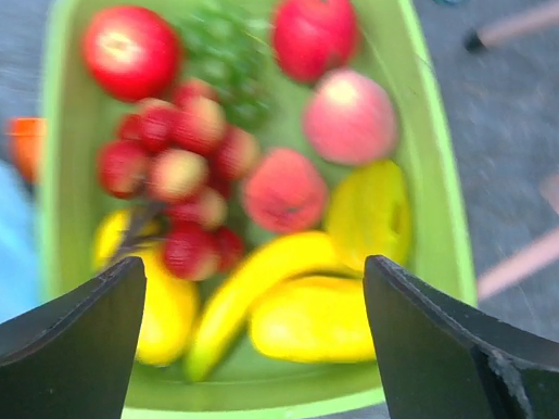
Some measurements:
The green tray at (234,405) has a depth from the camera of 289 millimetres.
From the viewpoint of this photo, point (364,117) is 350 millimetres away.
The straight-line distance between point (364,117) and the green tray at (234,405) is 219 millimetres.
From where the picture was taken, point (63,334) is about 85 millimetres away.
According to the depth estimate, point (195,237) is 315 millimetres from the camera.
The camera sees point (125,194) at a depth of 342 millimetres.
